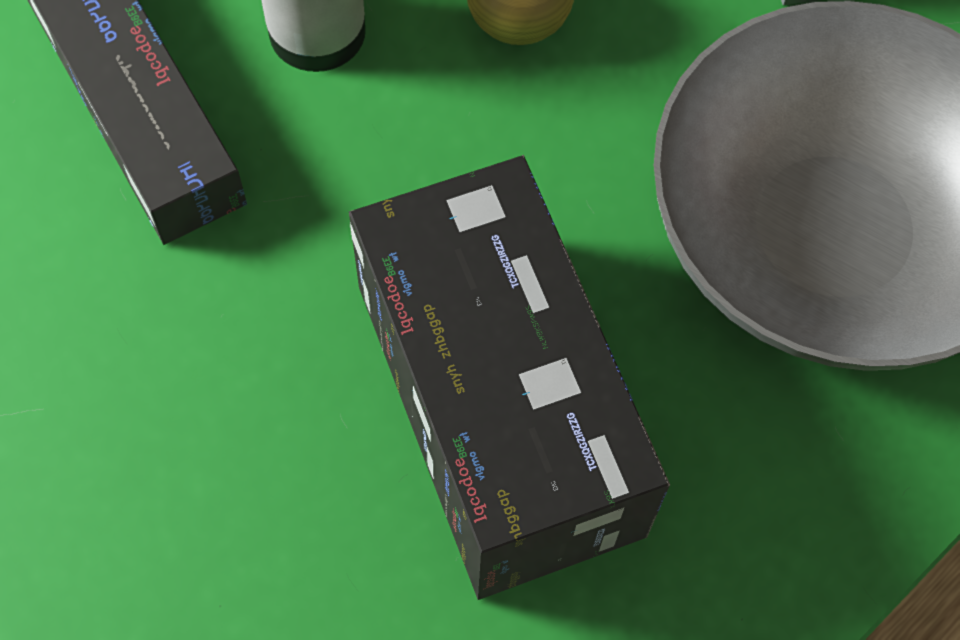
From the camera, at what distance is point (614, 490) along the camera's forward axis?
63.9 centimetres

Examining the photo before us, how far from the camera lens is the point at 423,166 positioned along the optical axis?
793mm

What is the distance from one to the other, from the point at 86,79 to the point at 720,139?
1.048ft

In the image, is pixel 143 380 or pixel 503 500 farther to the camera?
pixel 143 380

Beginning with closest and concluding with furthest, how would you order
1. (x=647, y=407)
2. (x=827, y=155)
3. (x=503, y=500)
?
1. (x=503, y=500)
2. (x=647, y=407)
3. (x=827, y=155)

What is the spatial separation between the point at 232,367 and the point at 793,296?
0.277 meters

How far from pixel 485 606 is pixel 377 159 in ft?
0.782

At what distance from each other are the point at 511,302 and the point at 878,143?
24.4 centimetres

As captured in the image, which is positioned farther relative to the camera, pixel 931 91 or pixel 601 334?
pixel 931 91

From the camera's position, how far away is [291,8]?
764 millimetres

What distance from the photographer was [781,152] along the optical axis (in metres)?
0.794

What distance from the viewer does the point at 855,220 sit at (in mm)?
781

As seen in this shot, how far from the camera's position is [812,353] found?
69.3cm

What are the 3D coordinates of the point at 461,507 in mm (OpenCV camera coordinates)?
(-8, 78, 641)

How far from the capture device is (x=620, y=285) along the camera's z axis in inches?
30.26

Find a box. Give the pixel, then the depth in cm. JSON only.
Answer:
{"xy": [505, 376], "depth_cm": 65.8}

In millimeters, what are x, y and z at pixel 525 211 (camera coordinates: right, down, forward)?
(20, -48, 689)

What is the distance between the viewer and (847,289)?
0.765 meters
